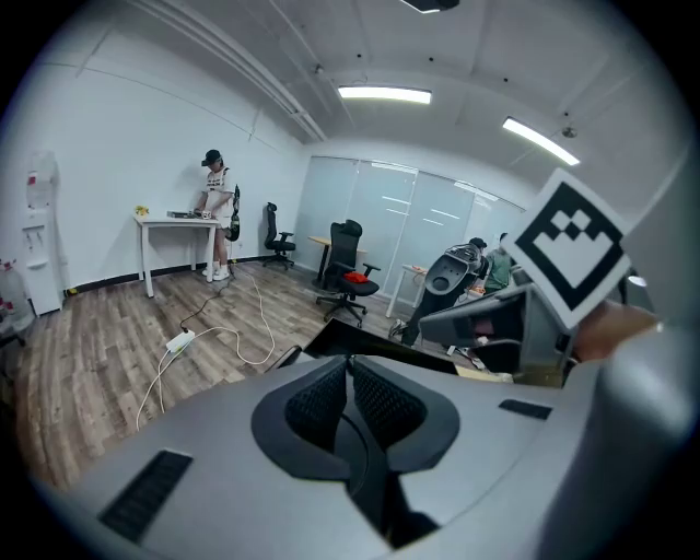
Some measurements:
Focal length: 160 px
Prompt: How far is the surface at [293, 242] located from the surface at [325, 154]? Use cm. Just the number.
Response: 195

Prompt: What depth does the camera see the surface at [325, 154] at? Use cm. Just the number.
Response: 289

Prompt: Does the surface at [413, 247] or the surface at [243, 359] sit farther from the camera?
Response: surface at [413, 247]

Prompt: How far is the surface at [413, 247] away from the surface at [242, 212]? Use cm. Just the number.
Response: 296

